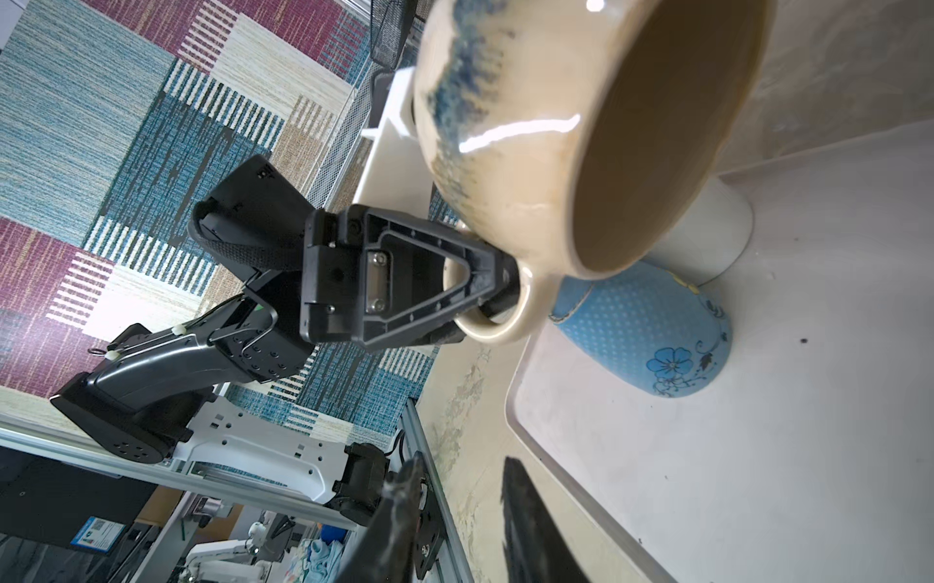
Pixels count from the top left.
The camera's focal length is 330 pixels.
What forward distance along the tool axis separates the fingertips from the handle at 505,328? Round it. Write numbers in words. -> Five centimetres.
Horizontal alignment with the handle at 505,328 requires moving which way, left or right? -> Right.
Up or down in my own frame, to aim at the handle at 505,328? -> Up.
